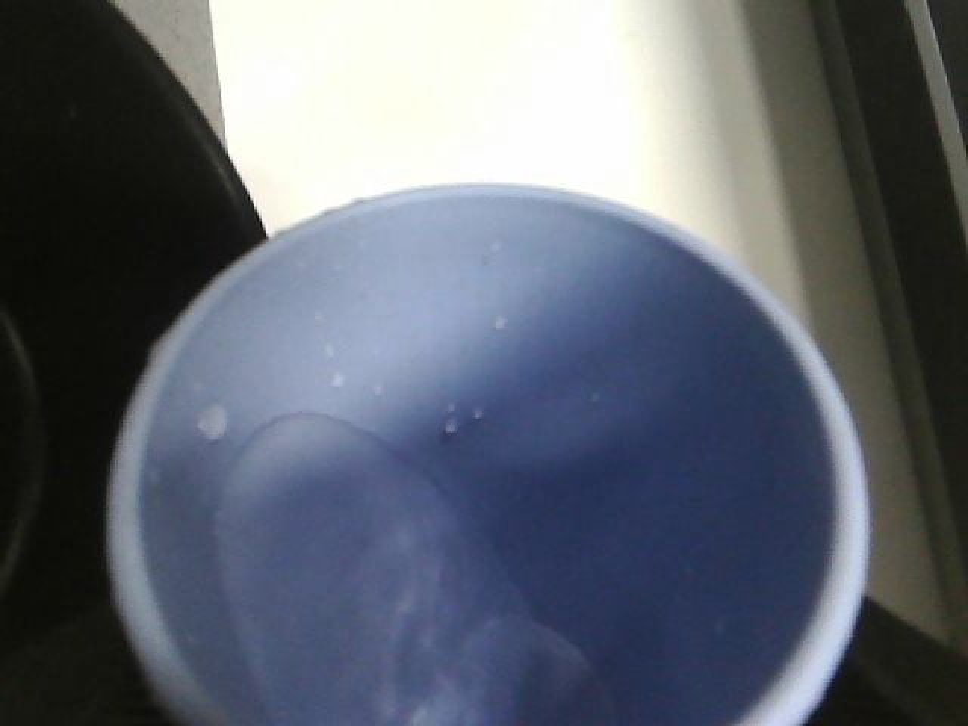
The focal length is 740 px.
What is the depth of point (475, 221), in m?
0.126
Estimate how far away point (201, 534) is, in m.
0.087
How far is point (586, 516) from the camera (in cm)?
12.4
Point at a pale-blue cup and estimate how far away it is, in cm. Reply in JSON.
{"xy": [484, 456], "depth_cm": 13.2}
